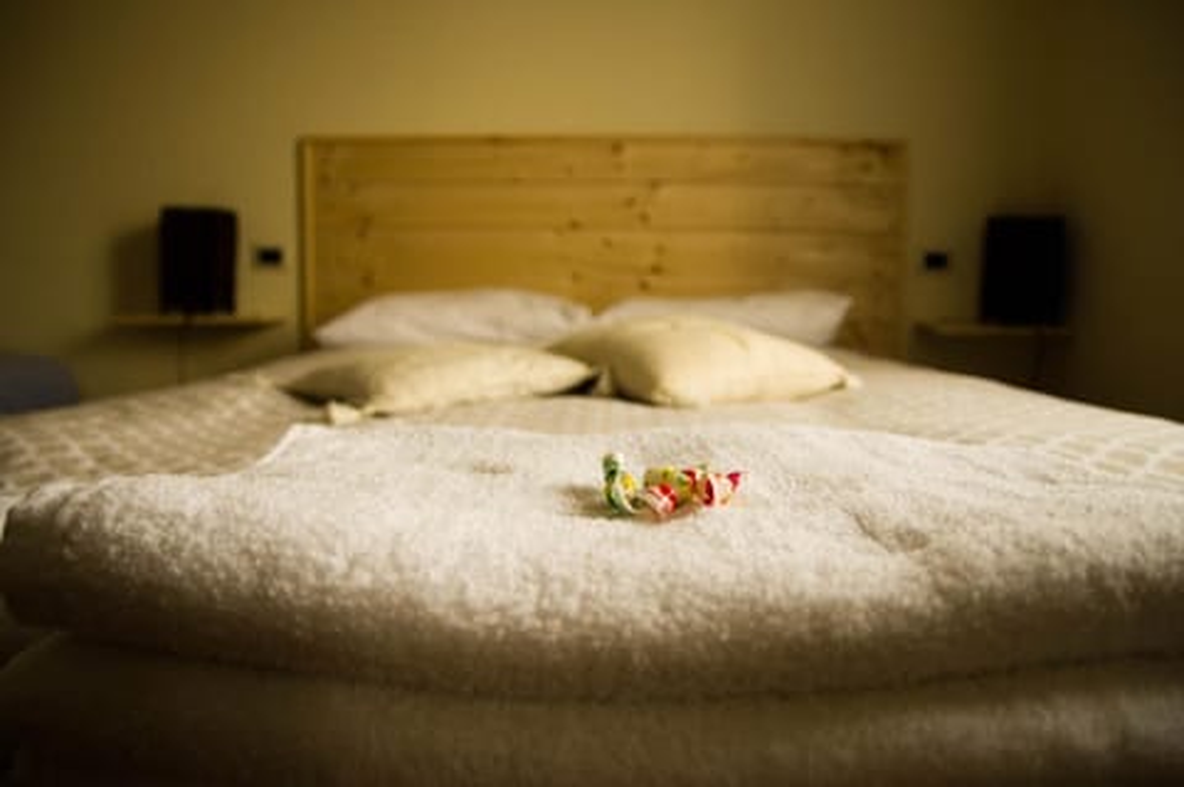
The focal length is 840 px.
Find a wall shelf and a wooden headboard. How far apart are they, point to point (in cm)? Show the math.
Wall shelf: pixel (196, 321), depth ≈ 248.2 cm
Wooden headboard: pixel (608, 220), depth ≈ 258.9 cm
Difference across the image ≈ 126.6 cm
Depth difference = 258.9 - 248.2 = 10.7 cm
Total distance = sqrt(difference across the image^2 + depth difference^2) = sqrt(126.6^2 + 10.7^2) = 127.1 cm
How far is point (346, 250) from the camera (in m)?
2.599
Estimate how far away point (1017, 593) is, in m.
0.756
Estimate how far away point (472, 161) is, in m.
2.581
